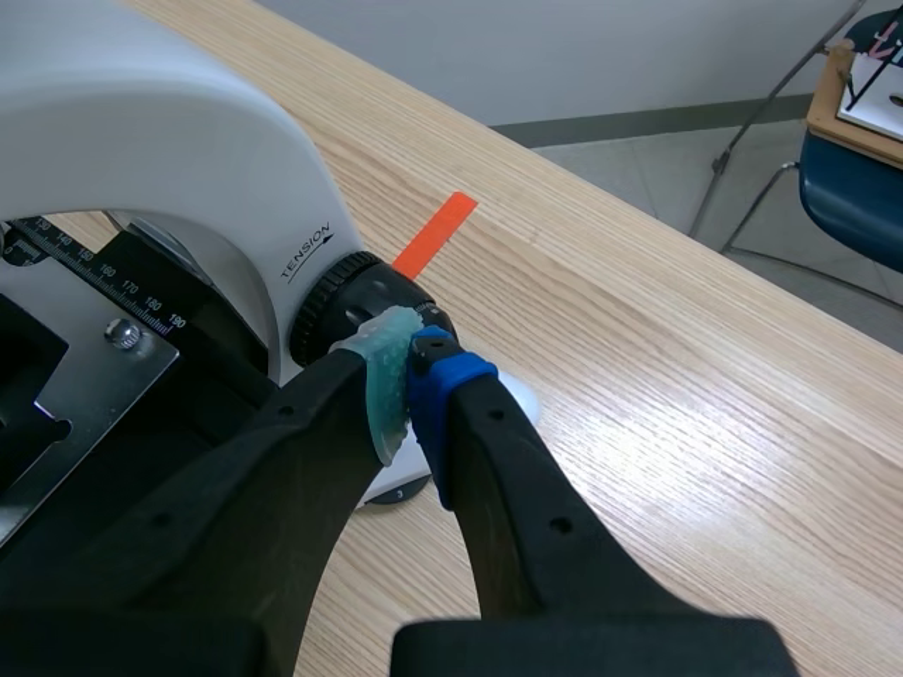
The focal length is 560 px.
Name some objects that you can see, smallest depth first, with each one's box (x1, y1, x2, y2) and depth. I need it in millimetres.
1. white microscope: [0, 0, 450, 540]; 127 mm
2. orange tape strip: [392, 192, 478, 279]; 402 mm
3. blue chair: [721, 11, 903, 309]; 812 mm
4. wooden tray: [807, 45, 903, 169]; 833 mm

